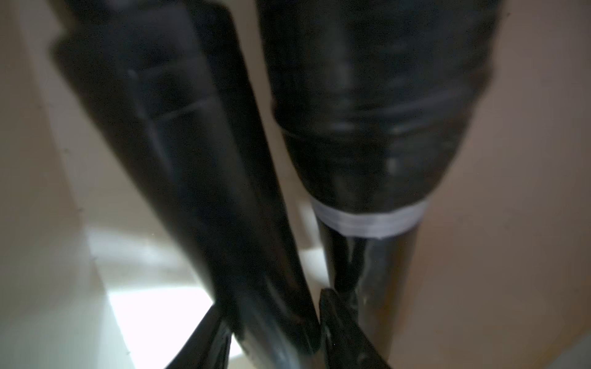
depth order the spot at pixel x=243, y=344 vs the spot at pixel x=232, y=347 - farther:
spot at pixel x=243, y=344
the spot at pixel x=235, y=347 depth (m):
0.06
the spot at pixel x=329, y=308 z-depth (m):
0.09
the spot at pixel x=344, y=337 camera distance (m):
0.08
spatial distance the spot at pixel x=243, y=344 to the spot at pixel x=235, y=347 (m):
0.03
